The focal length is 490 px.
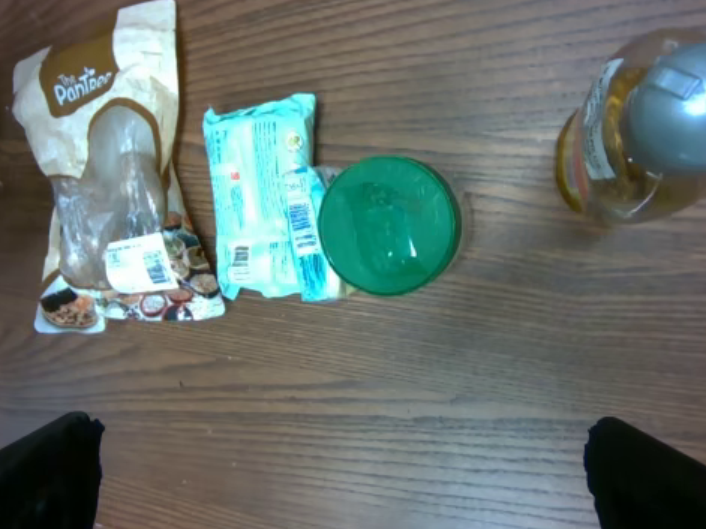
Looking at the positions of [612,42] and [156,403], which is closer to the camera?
[612,42]

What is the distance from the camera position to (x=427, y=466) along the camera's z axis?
31.8cm

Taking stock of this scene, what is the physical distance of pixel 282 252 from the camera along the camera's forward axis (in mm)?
315

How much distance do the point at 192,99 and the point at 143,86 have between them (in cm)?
3.3

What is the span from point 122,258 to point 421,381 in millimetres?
218

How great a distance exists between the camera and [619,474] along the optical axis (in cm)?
8.3

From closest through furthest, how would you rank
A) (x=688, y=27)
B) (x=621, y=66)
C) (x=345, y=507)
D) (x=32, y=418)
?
(x=621, y=66), (x=688, y=27), (x=345, y=507), (x=32, y=418)

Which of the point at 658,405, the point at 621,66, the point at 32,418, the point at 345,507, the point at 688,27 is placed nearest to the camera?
the point at 621,66

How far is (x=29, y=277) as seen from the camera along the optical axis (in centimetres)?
41.3

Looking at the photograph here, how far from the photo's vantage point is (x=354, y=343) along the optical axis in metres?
0.326

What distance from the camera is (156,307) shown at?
1.129ft

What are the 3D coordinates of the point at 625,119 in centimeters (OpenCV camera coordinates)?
(7.2, -3.8, 12.7)

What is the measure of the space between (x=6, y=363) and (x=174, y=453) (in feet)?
0.610

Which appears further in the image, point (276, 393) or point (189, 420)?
point (189, 420)

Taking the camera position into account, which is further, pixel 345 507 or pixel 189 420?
pixel 189 420

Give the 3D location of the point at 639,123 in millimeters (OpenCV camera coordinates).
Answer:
(72, -35, 121)

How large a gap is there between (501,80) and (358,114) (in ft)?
0.286

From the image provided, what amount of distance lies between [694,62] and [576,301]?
18.7cm

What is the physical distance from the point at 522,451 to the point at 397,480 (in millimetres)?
85

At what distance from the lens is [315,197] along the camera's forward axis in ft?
0.878

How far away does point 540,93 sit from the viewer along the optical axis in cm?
27.3

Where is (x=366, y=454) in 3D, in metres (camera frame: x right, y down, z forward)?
(0.009, 0.130, 0.331)

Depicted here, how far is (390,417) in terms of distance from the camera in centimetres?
32.3
